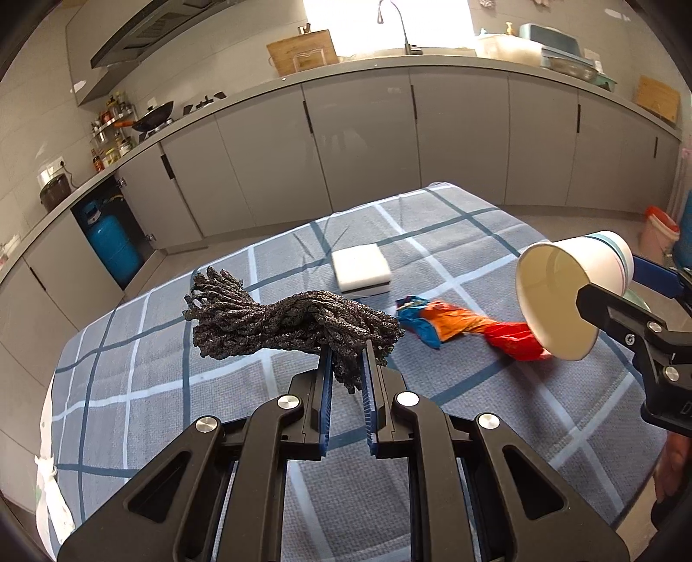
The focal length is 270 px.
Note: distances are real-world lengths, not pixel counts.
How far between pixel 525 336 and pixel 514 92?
1132 millimetres

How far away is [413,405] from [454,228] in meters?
0.33

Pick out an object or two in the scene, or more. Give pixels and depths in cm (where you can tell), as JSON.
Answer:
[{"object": "checked tablecloth", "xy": [172, 380], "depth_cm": 24.6}, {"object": "blue gas cylinder", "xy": [113, 245]}, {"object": "cup", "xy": [570, 294], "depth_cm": 11.9}, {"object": "white sponge block", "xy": [361, 269], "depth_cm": 27.7}]

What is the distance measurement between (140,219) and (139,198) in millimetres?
165

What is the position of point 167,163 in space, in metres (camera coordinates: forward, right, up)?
(1.092, -0.934, 0.642)

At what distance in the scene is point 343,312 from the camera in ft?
0.38

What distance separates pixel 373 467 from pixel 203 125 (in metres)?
1.36

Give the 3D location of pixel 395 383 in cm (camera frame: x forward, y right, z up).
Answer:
(8.6, 1.8, -3.4)

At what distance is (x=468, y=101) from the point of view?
797mm

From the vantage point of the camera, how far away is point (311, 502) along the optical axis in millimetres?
144

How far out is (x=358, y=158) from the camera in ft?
3.45

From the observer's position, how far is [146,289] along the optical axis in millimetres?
1371

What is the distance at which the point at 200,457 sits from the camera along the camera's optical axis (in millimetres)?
49

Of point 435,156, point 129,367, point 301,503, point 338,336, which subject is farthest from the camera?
point 435,156

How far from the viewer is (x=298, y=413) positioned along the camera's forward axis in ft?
0.24

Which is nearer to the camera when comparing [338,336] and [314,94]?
[338,336]

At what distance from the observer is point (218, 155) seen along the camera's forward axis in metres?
1.07
